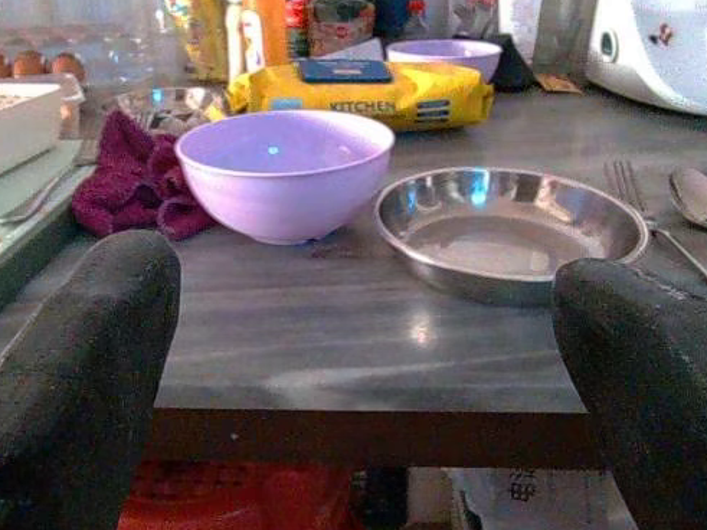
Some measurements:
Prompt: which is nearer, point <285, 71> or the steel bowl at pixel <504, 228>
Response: The steel bowl at pixel <504, 228>.

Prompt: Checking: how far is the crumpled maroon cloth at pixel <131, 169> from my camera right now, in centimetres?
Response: Roughly 41.3 centimetres.

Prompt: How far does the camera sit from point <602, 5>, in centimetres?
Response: Roughly 66.3 centimetres.

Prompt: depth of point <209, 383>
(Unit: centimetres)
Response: Roughly 26.6 centimetres.

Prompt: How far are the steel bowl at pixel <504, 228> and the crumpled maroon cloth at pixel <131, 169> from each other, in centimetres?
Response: Roughly 26.2 centimetres.

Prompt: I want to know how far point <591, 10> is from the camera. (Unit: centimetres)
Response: Roughly 78.4 centimetres.

